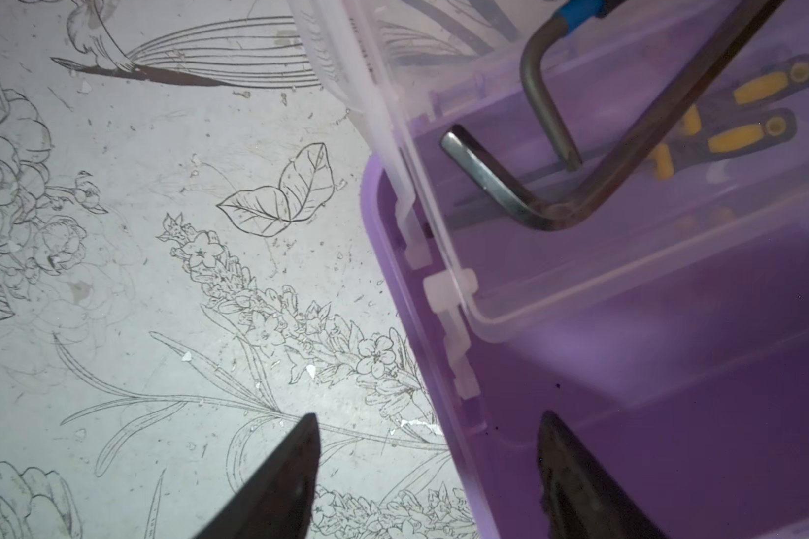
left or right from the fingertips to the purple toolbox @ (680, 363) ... Right
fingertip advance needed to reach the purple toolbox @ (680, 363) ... 0.066 m
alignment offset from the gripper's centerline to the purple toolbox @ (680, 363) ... Right by 0.128 m, down by 0.039 m
